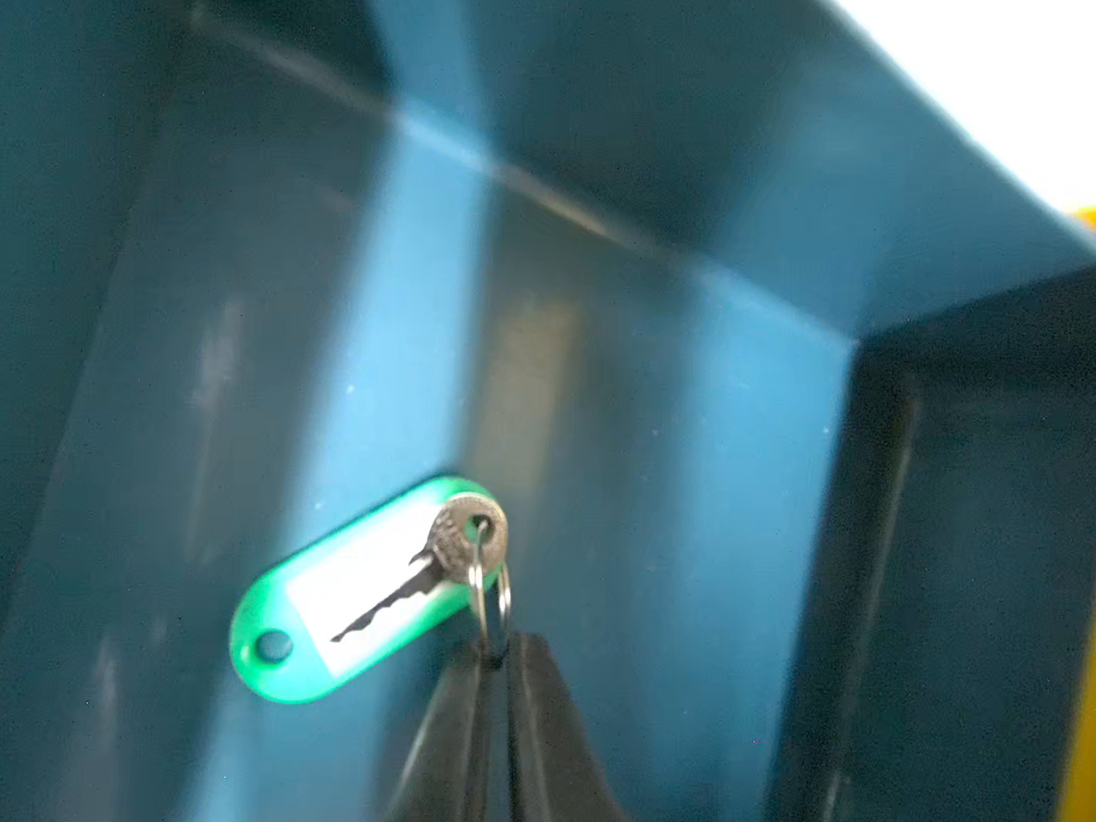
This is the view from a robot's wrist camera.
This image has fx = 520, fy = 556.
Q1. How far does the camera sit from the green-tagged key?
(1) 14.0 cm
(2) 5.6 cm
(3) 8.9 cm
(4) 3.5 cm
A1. (3)

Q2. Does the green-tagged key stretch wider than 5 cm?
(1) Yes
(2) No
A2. (2)

